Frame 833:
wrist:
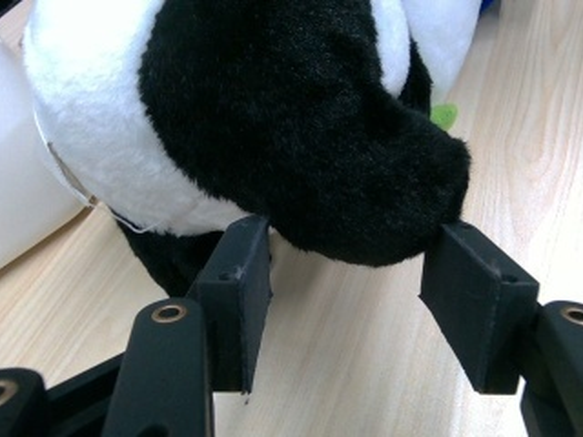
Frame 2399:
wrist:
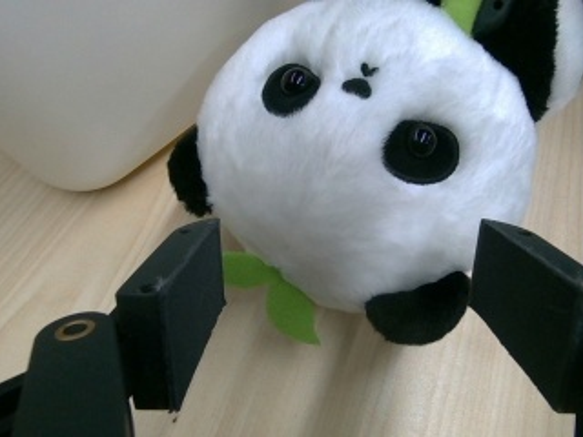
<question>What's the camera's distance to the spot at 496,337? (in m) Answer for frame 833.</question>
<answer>around 0.071 m</answer>
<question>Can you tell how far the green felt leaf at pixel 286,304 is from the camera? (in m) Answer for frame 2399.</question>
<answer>around 0.190 m</answer>
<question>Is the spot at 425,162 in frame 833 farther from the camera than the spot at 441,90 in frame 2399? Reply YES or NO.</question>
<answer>NO</answer>
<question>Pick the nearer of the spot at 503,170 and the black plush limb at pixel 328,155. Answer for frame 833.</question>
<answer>the black plush limb at pixel 328,155</answer>
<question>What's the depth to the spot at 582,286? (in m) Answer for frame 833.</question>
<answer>around 0.170 m</answer>
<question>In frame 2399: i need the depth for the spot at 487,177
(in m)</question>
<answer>around 0.128 m</answer>
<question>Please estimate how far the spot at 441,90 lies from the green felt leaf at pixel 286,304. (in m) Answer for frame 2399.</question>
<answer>around 0.117 m</answer>
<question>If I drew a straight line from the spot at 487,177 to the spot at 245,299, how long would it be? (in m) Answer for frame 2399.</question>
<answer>around 0.124 m</answer>
